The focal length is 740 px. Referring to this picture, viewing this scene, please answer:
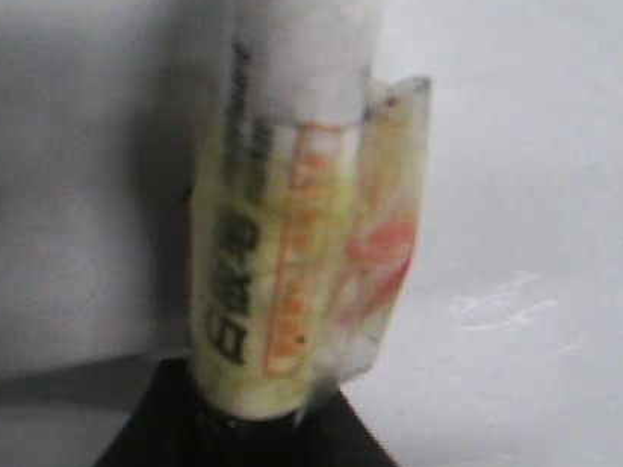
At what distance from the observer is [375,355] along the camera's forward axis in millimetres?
118

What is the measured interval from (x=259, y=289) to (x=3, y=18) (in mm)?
41

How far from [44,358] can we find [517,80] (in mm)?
80

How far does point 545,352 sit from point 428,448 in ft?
0.099

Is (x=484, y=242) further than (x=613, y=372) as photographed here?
No

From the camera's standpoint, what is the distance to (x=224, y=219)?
7.9cm

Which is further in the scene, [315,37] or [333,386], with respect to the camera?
[333,386]

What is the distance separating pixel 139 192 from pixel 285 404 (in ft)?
0.110

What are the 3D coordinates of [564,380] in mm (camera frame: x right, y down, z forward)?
(45, 26, 142)

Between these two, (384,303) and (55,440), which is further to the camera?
(55,440)

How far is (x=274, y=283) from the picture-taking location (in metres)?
0.080

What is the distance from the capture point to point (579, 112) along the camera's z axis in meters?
0.103

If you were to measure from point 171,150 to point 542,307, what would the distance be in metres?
0.069

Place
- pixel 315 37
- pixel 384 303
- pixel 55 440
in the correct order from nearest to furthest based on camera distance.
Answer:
1. pixel 315 37
2. pixel 384 303
3. pixel 55 440

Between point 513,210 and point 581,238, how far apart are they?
0.044 feet

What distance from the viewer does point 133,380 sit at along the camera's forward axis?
12.1 centimetres

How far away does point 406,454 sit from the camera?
0.488 feet

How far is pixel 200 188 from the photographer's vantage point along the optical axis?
0.269 ft

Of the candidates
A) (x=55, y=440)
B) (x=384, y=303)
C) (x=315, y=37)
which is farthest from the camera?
(x=55, y=440)

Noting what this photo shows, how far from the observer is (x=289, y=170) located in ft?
0.243

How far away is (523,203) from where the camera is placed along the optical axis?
11.2cm

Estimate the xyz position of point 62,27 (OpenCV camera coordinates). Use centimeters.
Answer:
(-2.8, -2.3, 8.1)

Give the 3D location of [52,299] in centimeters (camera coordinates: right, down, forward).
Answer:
(-3.8, 1.0, 10.7)
